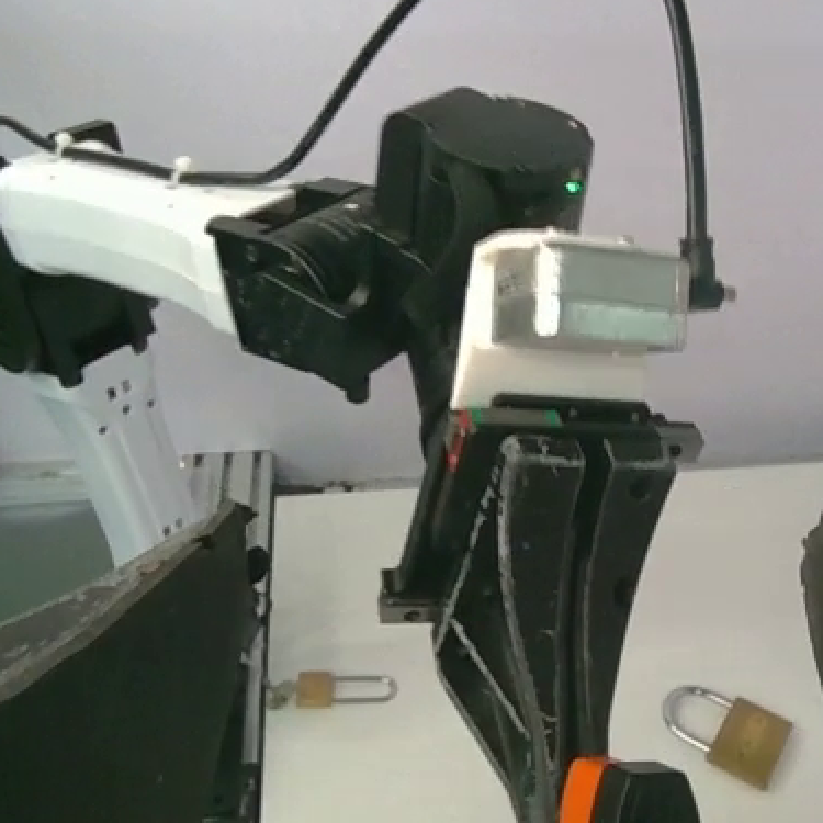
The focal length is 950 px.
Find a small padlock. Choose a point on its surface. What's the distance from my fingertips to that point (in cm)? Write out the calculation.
Where the fingertips would meet: pixel (530, 527), depth ≈ 14.9 cm
Small padlock: pixel (756, 731), depth ≈ 76.5 cm
Ahead = object depth − fingertip depth = 76.5 − 14.9 = 61.6 cm
Right of the fingertips ≈ 17.6 cm
Down from the fingertips ≈ 23.6 cm
Total distance = √(ahead² + right² + down²) = √(61.6² + 17.6² + 23.6²) = 68.3 cm
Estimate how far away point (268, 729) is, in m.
0.750
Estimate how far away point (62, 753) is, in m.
0.085
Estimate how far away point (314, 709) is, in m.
0.766
